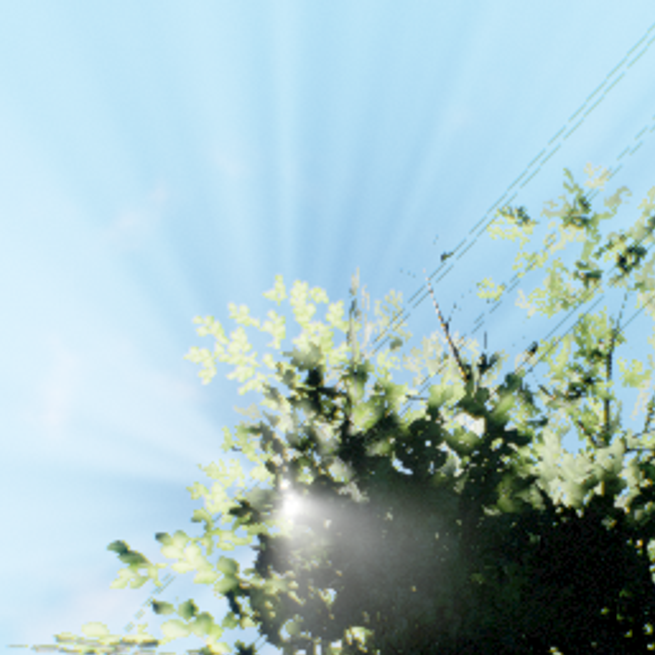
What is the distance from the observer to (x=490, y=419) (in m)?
3.69

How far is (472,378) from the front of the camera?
21.8 meters

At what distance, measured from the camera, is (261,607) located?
3.60 m

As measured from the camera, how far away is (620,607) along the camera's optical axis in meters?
3.97

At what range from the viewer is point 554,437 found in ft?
14.5

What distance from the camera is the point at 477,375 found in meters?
22.2

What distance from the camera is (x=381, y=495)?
4.02m

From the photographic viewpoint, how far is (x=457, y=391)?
4.59 m

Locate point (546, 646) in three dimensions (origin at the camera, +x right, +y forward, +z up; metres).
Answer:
(1.13, 3.88, -1.62)

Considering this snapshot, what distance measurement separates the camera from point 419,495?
3632mm

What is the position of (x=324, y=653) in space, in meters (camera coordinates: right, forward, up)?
(-0.01, 3.88, -1.60)
